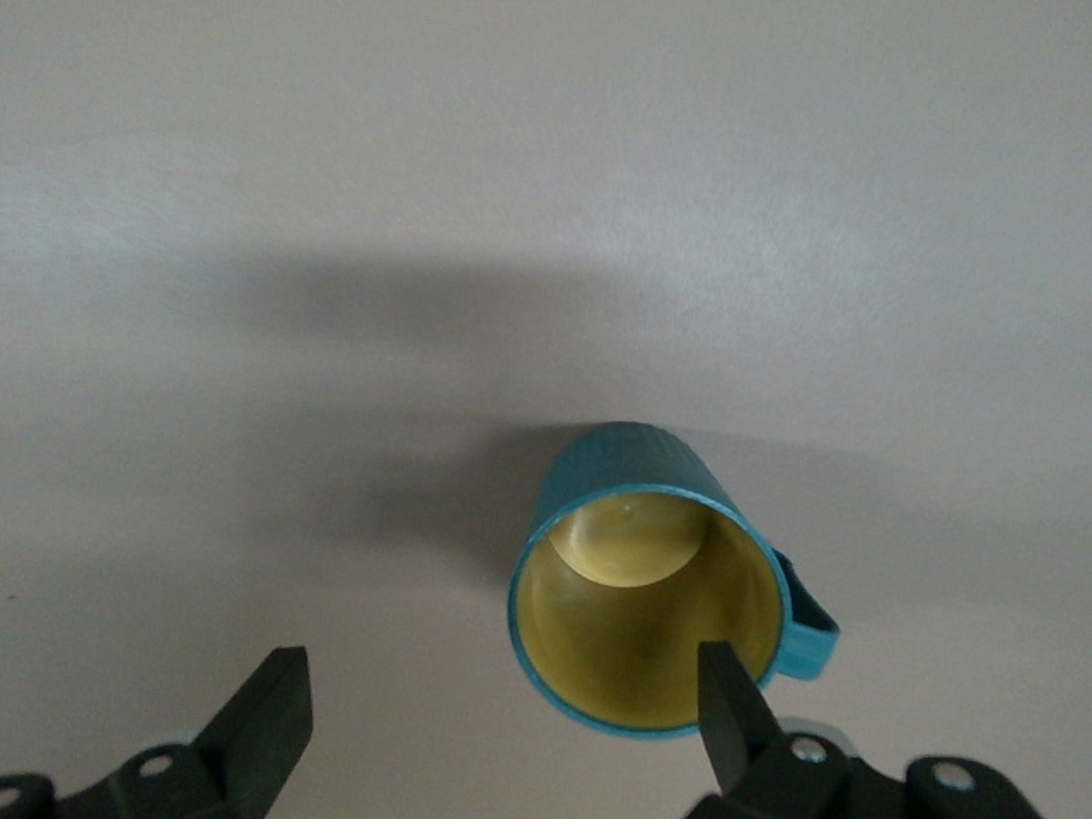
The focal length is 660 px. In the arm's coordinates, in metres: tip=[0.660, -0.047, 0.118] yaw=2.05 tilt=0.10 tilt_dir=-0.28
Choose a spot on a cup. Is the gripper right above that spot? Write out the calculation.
Cup: pixel (638, 589)
Where the gripper would land: (517, 604)
Offset right in the image ≈ 0.042 m
Offset up in the image ≈ -0.039 m (measured in the arm's xy plane; from this camera angle, the point appears above the landing spot)
Image right, in the arm's axes = (cos(yaw), sin(yaw)) = (cos(2.05), sin(2.05)) = (-0.461, 0.887)
Image up, in the arm's axes = (-sin(yaw), cos(yaw)) = (-0.887, -0.461)
Move = offset right · image right + offset up · image up = 0.042 · (-0.461, 0.887) + (-0.039) · (-0.887, -0.461) = (0.015, 0.055) m
New position = tip + move = (0.660, -0.047) + (0.015, 0.055) = (0.675, 0.008) m
Length of the move = √(0.015² + 0.055²) = 0.057 m
Lined up (within 0.02 m)? 0.057 ≥ 0.02, so no
